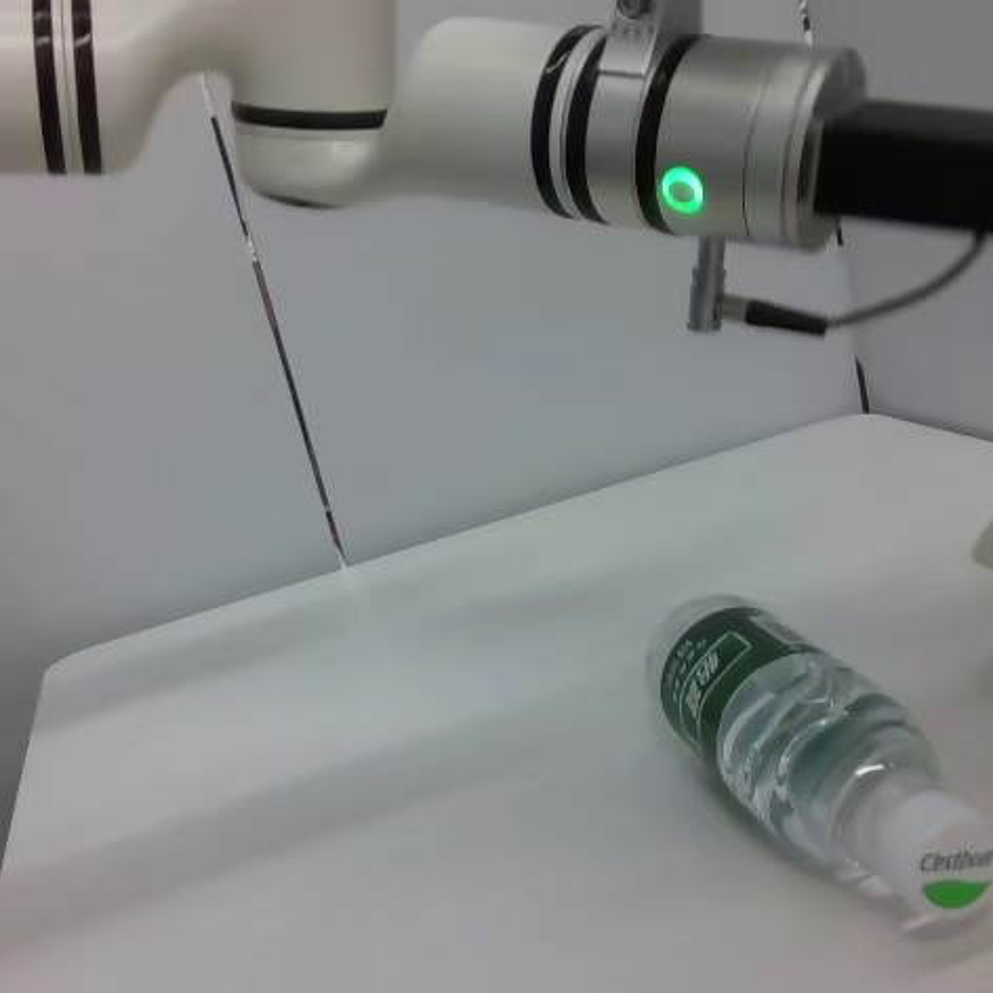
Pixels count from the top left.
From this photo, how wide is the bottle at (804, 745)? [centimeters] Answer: Around 6.1 centimeters, I'd say.
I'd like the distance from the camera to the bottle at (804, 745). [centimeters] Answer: Roughly 39.6 centimeters.
